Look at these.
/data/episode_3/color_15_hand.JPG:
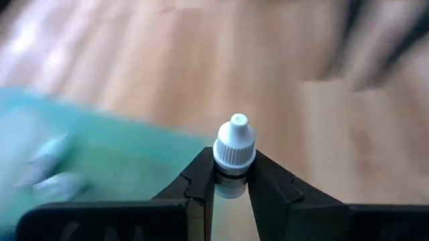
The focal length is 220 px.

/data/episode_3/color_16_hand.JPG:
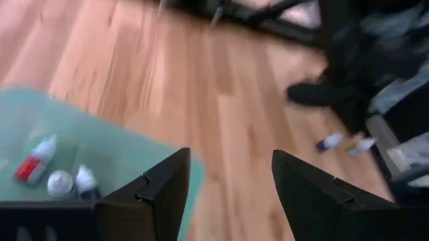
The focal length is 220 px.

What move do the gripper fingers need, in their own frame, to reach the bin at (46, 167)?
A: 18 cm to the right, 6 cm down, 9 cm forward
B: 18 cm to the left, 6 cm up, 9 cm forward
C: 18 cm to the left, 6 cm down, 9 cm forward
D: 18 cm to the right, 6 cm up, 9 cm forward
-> C
